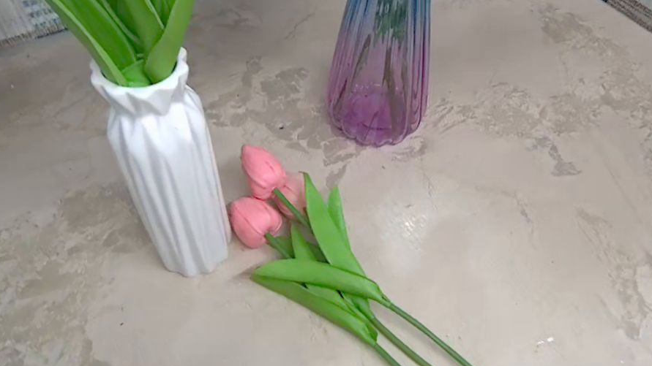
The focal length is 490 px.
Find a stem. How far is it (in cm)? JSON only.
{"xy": [388, 304], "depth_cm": 38.4}
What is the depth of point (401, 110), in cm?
48.9
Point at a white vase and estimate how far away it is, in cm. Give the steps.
Position in the image: (159, 133)
Endpoints: (123, 176), (213, 151)
Size in the image = √((213 − 123)² + (176 − 151)²) = 93 px
True size ≈ 5.8 cm
Distance = focal length × true size / size in the image = 490 × 5.8 / 93 = 30.6 cm
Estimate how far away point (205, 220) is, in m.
0.357
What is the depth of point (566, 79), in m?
0.622
